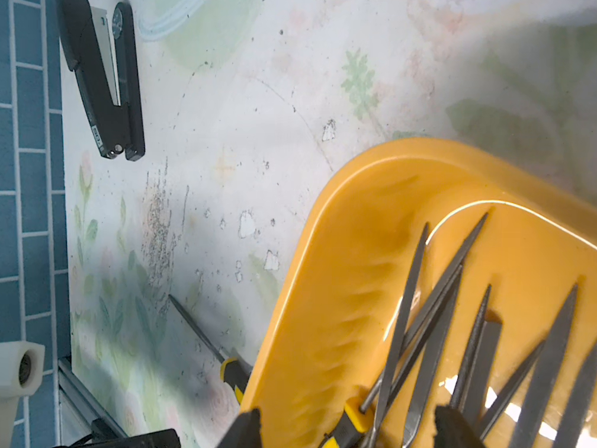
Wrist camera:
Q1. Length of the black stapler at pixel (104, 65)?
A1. 142 millimeters

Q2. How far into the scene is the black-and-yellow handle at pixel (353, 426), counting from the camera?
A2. 204 millimeters

